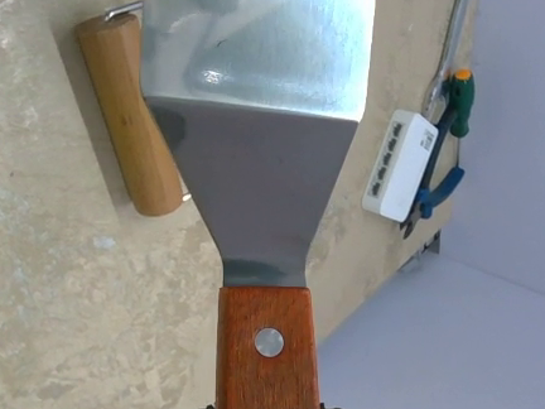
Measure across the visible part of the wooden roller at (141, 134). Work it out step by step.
True span ≈ 10.5 cm
Endpoints: (103, 16), (168, 213)
Span in the image = √((168 − 103)² + (213 − 16)²) = 207 px
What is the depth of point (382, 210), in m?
0.548
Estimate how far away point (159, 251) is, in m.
0.362
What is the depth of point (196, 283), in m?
0.403
